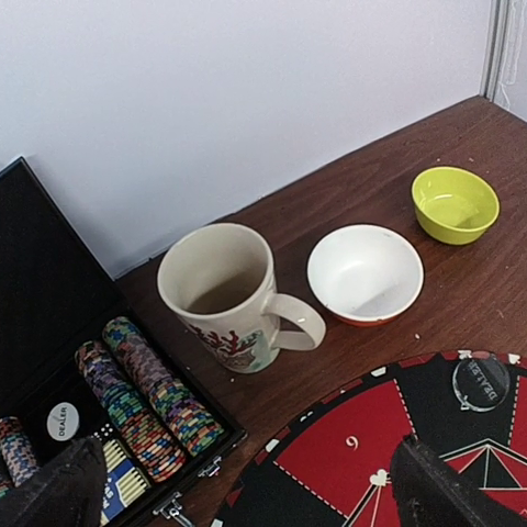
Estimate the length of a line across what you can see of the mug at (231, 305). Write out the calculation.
Physical size ≈ 7.6 cm
Endpoints: (194, 332), (273, 275)
Apparent size = √((273 - 194)² + (332 - 275)²) = 97 px
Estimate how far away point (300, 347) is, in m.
0.306
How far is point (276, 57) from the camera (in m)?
0.399
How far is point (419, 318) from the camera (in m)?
0.368
